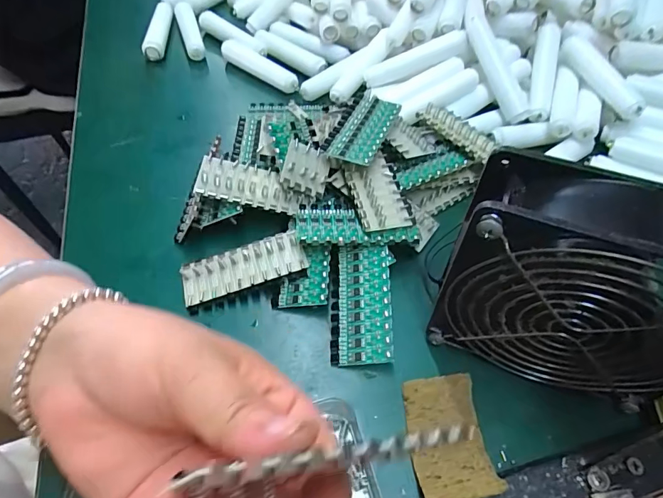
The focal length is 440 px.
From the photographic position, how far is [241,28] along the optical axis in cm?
41.9

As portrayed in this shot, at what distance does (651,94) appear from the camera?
0.31 metres

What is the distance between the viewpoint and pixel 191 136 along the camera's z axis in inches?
14.16

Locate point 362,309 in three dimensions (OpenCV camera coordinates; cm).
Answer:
(1.8, 3.6, 25.9)

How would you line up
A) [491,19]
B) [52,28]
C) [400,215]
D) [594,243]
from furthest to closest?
[52,28] → [491,19] → [400,215] → [594,243]

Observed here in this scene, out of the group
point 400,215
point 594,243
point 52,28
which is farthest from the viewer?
point 52,28

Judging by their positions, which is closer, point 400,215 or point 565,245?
point 565,245

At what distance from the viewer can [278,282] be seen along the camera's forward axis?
27.4 centimetres

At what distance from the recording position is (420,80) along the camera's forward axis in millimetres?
352

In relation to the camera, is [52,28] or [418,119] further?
[52,28]

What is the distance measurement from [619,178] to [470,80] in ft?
0.67

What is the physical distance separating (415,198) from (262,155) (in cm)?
11.2

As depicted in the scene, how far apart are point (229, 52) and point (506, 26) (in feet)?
0.81

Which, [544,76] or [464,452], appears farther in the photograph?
[544,76]

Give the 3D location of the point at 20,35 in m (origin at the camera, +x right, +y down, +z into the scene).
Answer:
(-0.511, -0.351, 0.718)

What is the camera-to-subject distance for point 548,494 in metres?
0.20

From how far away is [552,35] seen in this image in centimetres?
34.8

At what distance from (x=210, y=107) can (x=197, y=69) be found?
0.203 feet

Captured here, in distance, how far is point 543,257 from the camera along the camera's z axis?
0.556 ft

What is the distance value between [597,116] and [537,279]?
0.20 metres

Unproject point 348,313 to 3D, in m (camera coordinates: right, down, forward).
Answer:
(0.010, 0.038, 0.261)

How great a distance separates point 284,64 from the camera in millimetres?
404

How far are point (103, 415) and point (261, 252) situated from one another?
14.7 cm
